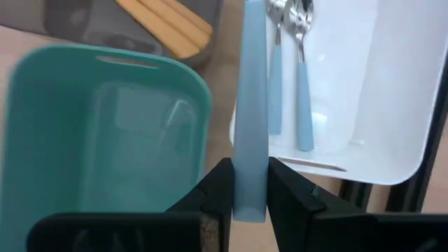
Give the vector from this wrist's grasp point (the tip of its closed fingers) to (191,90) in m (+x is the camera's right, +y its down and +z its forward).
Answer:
(-0.041, -0.052, 0.097)

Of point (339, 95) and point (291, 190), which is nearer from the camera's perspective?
point (291, 190)

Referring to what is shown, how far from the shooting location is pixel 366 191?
23.0 centimetres

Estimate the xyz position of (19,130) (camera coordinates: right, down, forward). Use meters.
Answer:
(-0.155, 0.002, 0.169)

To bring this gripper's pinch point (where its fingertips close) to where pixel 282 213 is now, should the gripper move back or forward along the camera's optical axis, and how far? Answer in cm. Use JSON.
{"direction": "back", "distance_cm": 3.0}

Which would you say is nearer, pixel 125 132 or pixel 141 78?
pixel 141 78

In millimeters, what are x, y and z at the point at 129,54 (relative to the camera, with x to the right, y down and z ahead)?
(-67, -52, 159)

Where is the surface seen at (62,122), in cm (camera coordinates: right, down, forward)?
(-14.8, -0.4, 20.5)

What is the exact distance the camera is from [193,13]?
221 millimetres

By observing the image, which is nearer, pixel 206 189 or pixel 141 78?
pixel 206 189

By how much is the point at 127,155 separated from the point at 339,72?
0.240m

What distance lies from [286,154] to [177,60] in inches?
5.70

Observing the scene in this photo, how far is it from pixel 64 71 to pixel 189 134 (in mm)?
121

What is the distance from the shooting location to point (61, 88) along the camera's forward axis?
0.636 ft

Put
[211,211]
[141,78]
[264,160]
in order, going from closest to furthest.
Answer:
[211,211]
[264,160]
[141,78]

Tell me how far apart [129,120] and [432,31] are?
10.70 inches

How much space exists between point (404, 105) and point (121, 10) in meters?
0.274

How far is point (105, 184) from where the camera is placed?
244mm

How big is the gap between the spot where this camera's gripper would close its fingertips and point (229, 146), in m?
0.133

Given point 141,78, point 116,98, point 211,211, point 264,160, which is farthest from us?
point 116,98

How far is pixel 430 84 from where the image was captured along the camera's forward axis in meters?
0.163

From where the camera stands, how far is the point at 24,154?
176 millimetres

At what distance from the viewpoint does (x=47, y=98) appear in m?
0.187

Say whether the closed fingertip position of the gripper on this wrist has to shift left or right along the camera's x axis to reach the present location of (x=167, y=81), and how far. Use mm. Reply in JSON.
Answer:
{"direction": "left", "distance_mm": 63}

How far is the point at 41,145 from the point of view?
0.619 ft

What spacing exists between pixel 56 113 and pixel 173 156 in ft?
0.365

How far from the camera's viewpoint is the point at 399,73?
18.9 cm
